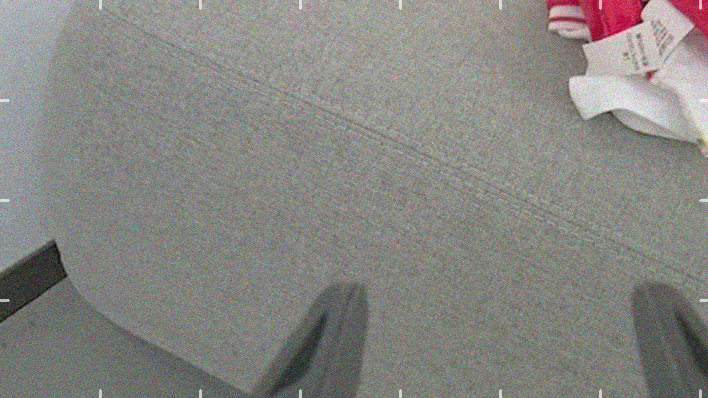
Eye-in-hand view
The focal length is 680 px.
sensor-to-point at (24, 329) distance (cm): 65.5
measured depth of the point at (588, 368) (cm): 31.0
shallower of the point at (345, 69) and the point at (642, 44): point at (642, 44)
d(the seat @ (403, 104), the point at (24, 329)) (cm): 46.5
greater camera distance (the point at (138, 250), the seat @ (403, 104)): point at (138, 250)
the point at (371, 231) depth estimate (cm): 34.4
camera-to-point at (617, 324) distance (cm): 29.9
